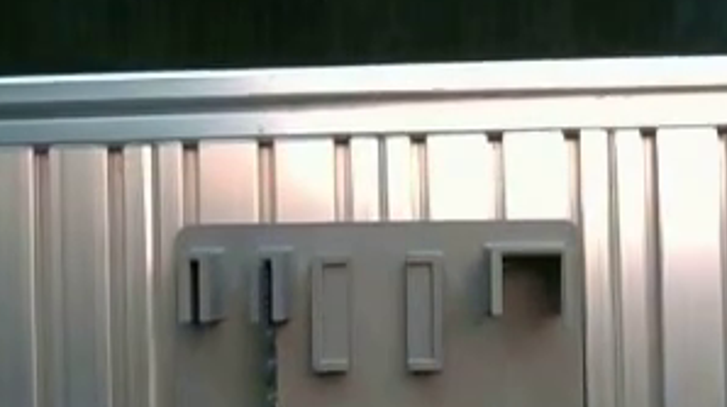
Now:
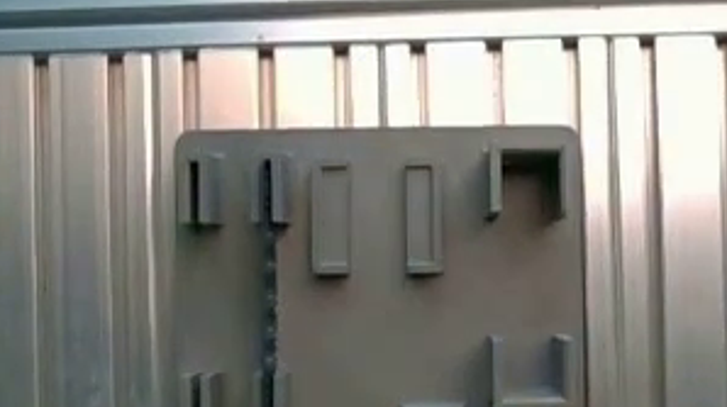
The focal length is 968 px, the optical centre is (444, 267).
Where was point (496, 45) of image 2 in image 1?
[497, 137]
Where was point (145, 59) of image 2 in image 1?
[145, 151]
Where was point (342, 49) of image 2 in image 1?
[343, 142]
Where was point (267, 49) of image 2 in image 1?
[267, 142]
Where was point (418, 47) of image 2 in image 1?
[419, 139]
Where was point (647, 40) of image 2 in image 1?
[649, 132]
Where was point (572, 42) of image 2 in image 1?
[573, 134]
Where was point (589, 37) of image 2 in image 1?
[590, 130]
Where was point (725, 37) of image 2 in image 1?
out of view
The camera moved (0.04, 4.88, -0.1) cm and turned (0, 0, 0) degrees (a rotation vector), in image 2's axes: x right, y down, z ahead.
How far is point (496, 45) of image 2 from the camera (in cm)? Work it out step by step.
In image 1: (497, 137)
Lens distortion: small
Corrected for the turn = (497, 137) rotated by (0, 0, 0) degrees = (497, 137)
Disparity in y = 137 - 45 = 92 px
Pixels from centre = 137 - 267 = -130 px
Depth = (focal length × move down - pixels from centre × move ahead) / disparity = (968 × 4.88 - (-130) × (-0.1)) / 92 = (4723.84 - 13) / 92 = 4710.84 / 92 = 51.2 cm
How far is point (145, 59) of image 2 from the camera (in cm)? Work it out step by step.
In image 1: (145, 151)
Lens distortion: small
Corrected for the turn = (145, 151) rotated by (0, 0, 0) degrees = (145, 151)
Disparity in y = 151 - 59 = 92 px
Pixels from centre = 151 - 267 = -116 px
Depth = (focal length × move down - pixels from centre × move ahead) / disparity = (968 × 4.88 - (-116) × (-0.1)) / 92 = (4723.84 - 11.6) / 92 = 4712.24 / 92 = 51.2 cm
